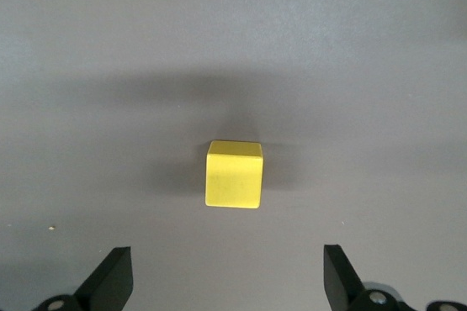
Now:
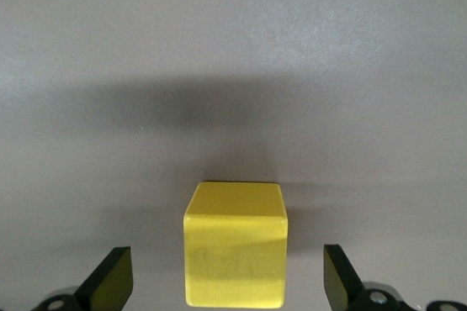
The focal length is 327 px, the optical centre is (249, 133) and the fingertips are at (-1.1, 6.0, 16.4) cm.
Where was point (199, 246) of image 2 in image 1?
[215, 172]
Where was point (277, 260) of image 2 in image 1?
[257, 180]
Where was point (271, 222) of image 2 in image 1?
[254, 159]
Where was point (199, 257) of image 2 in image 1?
[214, 178]
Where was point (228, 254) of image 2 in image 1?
[230, 177]
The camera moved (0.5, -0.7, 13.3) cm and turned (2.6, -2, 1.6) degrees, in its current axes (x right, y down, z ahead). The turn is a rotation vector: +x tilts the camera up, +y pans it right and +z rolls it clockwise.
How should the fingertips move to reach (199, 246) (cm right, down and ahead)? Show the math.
Match in image 1: (215, 172)
Lens distortion: small
With the camera's turn undone = (215, 172) rotated by (-2.6, 2, -1.6) degrees = (228, 188)
Disparity in y = 188 - 246 = -58 px
Pixels from centre = 188 - 133 = 55 px
Depth = (focal length * move down - pixels from centre * move ahead) / disparity = (327 * (-0.7) - 55 * 13.3) / (-58) = (-228.9 - 731.5) / (-58) = -960.4 / (-58) = 16.6 cm
Right of the camera = (x - centre x) * depth / focal length = (199 - 249) * 16.6 / 327 = -2.5 cm
Down from the camera = (y - centre y) * depth / focal length = (246 - 133) * 16.6 / 327 = 5.7 cm
Offset = (right, down, depth) - fingertips = (-2.5, 5.7, 16.6) - (-1.1, 6.0, 16.4) = (-1.4, -0.3, 0.2) cm
Between the fingers? yes
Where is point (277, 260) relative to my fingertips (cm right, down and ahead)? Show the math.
Match in image 1: (257, 180)
Lens distortion: small
With the camera's turn undone = (257, 180) rotated by (-2.6, 2, -1.6) degrees = (270, 195)
Disparity in y = 195 - 260 = -65 px
Pixels from centre = 195 - 133 = 62 px
Depth = (focal length * move down - pixels from centre * move ahead) / disparity = (327 * (-0.7) - 62 * 13.3) / (-65) = (-228.9 - 824.6) / (-65) = -1053.5 / (-65) = 16.2 cm
Right of the camera = (x - centre x) * depth / focal length = (277 - 249) * 16.2 / 327 = 1.4 cm
Down from the camera = (y - centre y) * depth / focal length = (260 - 133) * 16.2 / 327 = 6.3 cm
Offset = (right, down, depth) - fingertips = (1.4, 6.3, 16.2) - (-1.1, 6.0, 16.4) = (2.5, 0.3, -0.2) cm
Between the fingers? maybe
